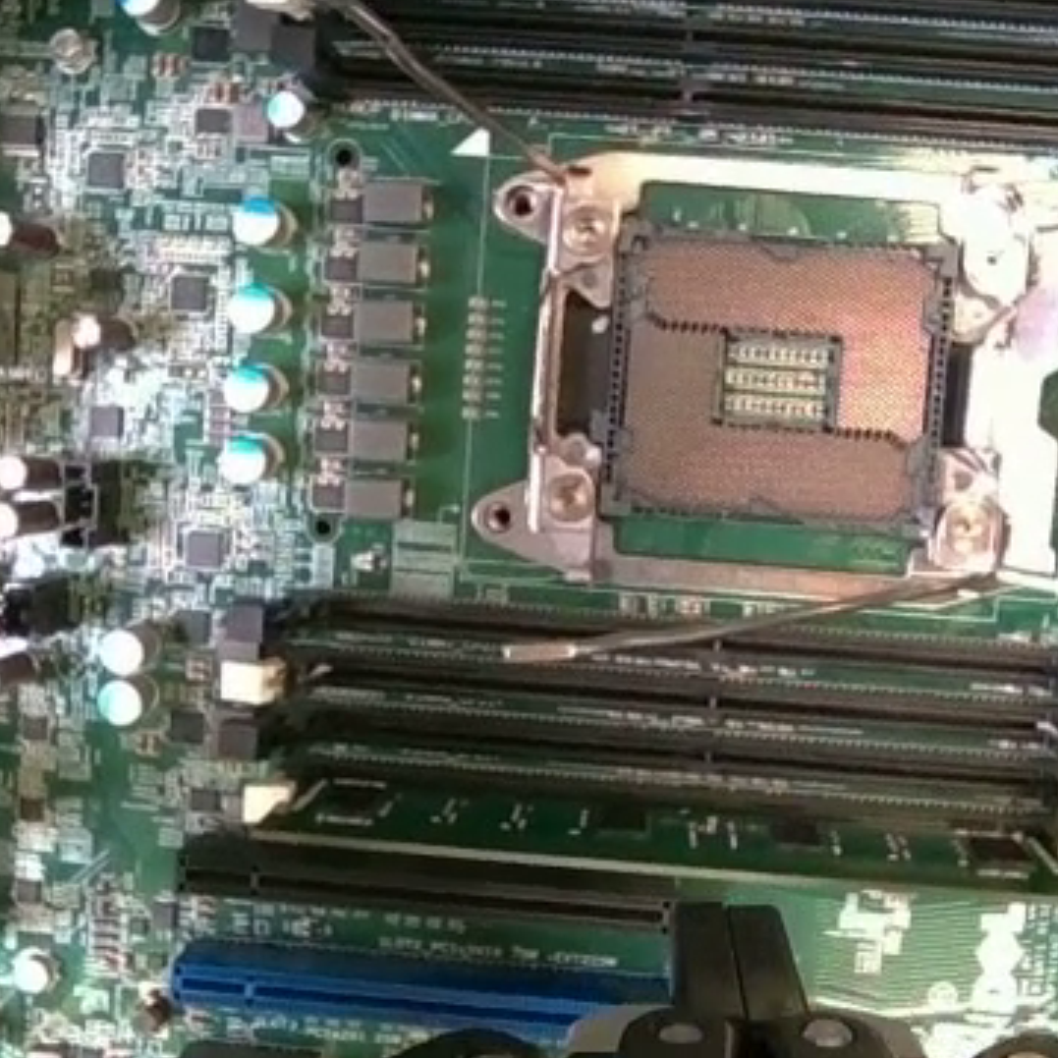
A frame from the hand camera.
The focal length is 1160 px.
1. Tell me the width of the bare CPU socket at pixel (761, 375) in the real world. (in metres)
Roughly 0.059 metres
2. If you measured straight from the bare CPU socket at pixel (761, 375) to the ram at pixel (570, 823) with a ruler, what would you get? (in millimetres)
Roughly 85 millimetres
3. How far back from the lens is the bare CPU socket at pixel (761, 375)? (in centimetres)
Roughly 20.7 centimetres
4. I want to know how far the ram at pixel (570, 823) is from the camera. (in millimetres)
Roughly 196 millimetres
